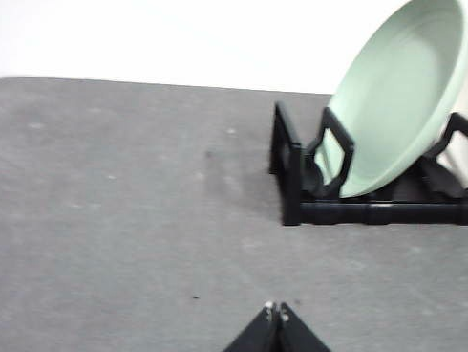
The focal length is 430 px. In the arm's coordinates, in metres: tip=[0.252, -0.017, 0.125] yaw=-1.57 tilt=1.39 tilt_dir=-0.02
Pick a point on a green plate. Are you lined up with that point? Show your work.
Green plate: at (393, 100)
Spot straight below the gripper: below the picture
Error right in the picture ≈ 0.116 m
Error up in the picture ≈ 0.324 m
Picture right, in the arm's axes = (cos(yaw), sin(yaw)) = (cos(-1.57), sin(-1.57)) = (0.001, -1.000)
Picture up, in the arm's axes = (-sin(yaw), cos(yaw)) = (1.000, 0.001)
Move = error right × picture right + error up × picture up = 0.116 × (0.001, -1.000) + 0.324 × (1.000, 0.001) = (0.324, -0.116) m
Target = tip + move = (0.252, -0.017) + (0.324, -0.116) = (0.576, -0.133) m
Distance to move = √(0.324² + (-0.116)²) = 0.344 m
Lined up (within 0.02 m)? 0.344 ≥ 0.02, so no
